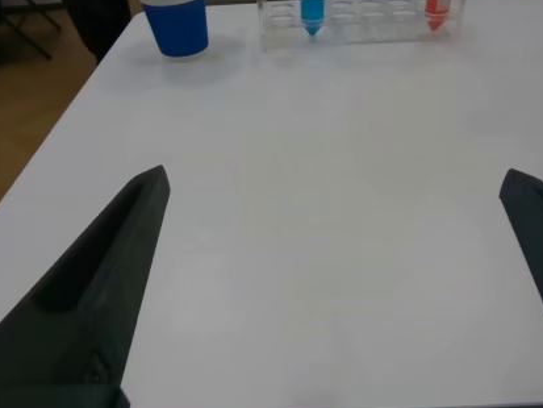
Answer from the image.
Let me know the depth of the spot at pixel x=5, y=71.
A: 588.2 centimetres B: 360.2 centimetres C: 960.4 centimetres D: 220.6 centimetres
D
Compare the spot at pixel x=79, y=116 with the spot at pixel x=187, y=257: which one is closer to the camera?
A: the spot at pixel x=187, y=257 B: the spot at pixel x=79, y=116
A
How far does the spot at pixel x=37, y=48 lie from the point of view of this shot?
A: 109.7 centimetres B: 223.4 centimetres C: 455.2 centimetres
B
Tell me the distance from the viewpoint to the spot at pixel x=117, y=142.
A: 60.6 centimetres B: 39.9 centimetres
B
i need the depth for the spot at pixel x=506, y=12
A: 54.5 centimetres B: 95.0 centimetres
A
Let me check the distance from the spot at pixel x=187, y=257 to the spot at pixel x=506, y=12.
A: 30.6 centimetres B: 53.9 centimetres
B
